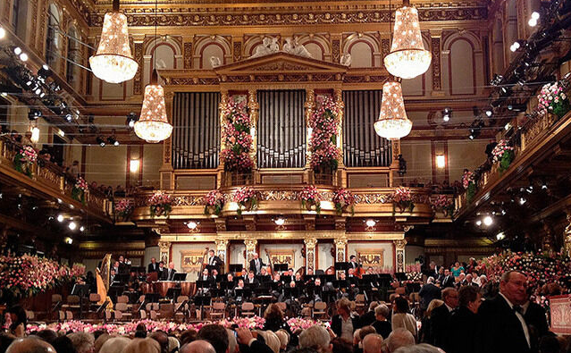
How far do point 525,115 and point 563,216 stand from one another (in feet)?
9.59

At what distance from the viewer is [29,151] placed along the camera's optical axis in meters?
16.7

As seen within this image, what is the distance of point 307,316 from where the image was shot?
15258mm

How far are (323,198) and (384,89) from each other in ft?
35.8

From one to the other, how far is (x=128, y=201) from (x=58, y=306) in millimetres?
6650

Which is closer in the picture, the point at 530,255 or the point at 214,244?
the point at 530,255

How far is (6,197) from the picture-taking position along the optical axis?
18.2m

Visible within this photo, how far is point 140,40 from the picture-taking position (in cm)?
2568

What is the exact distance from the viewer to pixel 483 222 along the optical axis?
69.3 ft

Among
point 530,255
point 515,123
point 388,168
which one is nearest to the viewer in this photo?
point 530,255

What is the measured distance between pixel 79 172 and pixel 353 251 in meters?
9.88

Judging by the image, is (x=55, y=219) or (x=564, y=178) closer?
(x=564, y=178)

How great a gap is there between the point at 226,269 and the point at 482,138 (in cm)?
984

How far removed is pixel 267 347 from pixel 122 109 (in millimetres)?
20209

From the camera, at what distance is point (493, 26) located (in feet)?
78.8

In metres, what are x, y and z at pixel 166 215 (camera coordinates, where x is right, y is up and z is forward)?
(-3.66, -1.21, 21.79)

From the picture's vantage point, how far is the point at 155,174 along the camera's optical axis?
24908mm

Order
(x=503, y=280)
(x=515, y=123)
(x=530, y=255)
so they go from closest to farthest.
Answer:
(x=503, y=280) → (x=530, y=255) → (x=515, y=123)

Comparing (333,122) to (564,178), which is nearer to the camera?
(564,178)

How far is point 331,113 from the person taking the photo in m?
22.8

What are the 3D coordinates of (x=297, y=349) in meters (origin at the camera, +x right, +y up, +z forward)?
(0.06, -0.87, 3.54)

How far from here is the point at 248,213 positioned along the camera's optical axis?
21.1 metres

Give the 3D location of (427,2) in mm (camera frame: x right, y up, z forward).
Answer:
(5066, 6212, 24896)
